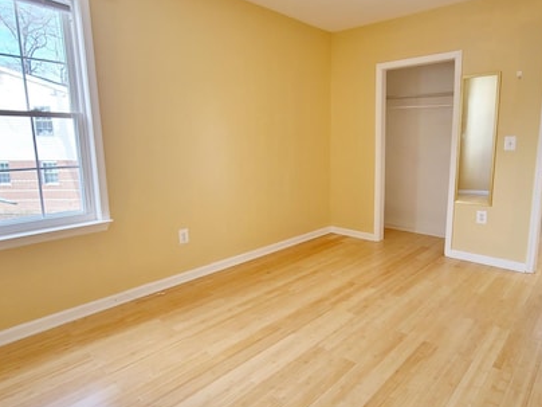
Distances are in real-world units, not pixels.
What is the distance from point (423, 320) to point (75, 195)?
2619 millimetres

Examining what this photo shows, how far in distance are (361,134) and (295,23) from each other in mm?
1489

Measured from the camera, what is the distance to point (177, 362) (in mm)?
2091

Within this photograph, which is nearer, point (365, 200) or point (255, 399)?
point (255, 399)

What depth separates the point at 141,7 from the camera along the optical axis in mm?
2613

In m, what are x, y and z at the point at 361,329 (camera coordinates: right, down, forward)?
(0.62, 0.84, 2.31)

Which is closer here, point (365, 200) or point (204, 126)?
point (204, 126)

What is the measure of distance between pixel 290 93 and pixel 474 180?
2195mm

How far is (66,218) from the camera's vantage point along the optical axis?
252cm

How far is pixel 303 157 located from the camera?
4130 millimetres

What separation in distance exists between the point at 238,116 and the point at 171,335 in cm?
201

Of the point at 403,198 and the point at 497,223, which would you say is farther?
the point at 403,198

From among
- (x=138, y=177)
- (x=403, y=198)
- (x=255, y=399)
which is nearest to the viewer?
(x=255, y=399)

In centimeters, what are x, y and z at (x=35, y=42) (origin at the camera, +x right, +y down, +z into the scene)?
(-149, -104, 229)

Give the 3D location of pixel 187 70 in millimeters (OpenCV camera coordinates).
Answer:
(-690, -1133, 2927)

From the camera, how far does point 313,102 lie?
4129mm

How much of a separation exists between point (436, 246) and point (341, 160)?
1563 mm

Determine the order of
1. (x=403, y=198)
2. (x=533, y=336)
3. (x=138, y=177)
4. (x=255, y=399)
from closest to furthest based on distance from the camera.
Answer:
(x=255, y=399) → (x=533, y=336) → (x=138, y=177) → (x=403, y=198)

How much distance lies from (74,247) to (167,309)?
781 millimetres

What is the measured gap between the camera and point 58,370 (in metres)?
2.08

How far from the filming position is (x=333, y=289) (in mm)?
2930

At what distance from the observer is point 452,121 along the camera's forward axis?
357cm

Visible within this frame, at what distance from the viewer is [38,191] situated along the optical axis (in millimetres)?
2410
